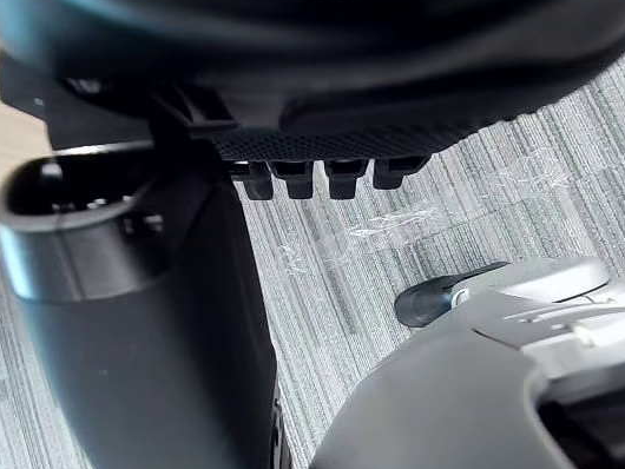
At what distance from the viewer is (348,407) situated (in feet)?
0.397

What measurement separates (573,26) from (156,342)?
6.9cm

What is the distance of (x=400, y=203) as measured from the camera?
23.55 inches

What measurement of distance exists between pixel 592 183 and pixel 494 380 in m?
0.553

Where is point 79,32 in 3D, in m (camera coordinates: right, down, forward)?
(-0.027, -0.024, 0.041)

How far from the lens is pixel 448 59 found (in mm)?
47

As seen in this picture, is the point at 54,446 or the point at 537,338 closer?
the point at 537,338

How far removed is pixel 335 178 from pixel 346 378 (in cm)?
56.0

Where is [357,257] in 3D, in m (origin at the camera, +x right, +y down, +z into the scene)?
(0.079, 0.039, 0.613)

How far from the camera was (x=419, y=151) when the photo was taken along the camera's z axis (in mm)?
77

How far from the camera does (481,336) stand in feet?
0.464

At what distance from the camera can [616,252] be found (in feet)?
1.692

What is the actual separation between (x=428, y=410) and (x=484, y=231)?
1.664ft

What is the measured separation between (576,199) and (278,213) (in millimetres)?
468

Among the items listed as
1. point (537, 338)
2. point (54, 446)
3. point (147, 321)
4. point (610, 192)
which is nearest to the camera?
point (147, 321)

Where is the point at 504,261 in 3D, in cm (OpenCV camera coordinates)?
(29.6, 4.1, 55.3)

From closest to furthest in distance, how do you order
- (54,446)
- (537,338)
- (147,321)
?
(147,321)
(537,338)
(54,446)

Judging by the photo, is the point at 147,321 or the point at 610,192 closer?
the point at 147,321

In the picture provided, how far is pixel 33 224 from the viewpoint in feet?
0.139

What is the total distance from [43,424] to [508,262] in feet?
3.351

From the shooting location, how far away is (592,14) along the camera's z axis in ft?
0.147

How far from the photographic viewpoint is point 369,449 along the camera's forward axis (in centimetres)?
9.8

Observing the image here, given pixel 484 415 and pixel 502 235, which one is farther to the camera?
pixel 502 235
